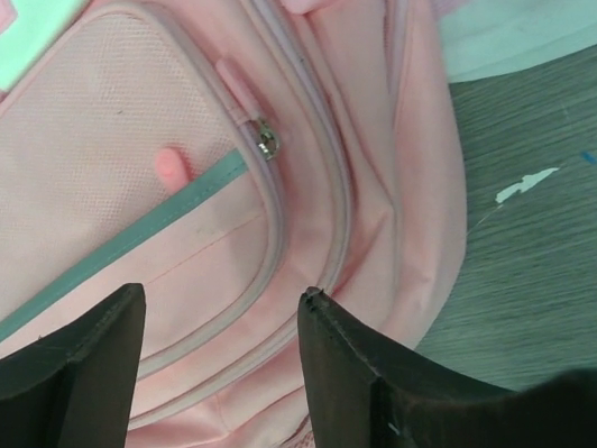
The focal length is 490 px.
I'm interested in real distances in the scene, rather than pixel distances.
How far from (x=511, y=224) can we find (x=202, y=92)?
6.49 inches

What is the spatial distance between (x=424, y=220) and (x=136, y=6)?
154 mm

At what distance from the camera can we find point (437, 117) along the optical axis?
0.221 metres

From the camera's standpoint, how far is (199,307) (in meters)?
0.212

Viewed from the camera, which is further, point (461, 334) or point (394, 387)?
point (461, 334)

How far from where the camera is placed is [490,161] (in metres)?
0.253

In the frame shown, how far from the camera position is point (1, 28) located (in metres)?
0.214

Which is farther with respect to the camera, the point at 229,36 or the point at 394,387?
the point at 229,36

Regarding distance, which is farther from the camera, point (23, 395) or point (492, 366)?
point (492, 366)

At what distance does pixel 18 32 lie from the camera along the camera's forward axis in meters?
0.213

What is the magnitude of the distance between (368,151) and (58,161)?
0.144m

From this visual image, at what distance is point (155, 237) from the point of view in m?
0.207

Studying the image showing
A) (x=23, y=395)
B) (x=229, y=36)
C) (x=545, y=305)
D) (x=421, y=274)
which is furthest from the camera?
(x=545, y=305)

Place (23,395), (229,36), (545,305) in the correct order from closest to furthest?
1. (23,395)
2. (229,36)
3. (545,305)

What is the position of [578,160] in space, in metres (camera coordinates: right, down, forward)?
(0.127, -0.029, 0.242)

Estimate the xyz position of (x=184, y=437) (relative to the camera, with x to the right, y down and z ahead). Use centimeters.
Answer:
(-6.3, 11.9, 26.0)

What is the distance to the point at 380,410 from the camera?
72mm

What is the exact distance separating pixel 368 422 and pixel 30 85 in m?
0.217

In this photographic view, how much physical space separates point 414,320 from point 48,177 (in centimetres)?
19.0

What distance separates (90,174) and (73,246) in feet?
0.132

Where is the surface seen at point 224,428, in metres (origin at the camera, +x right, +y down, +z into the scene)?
(-0.039, 0.109, 0.253)

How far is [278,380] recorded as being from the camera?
0.234 metres

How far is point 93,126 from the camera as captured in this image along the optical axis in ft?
0.685
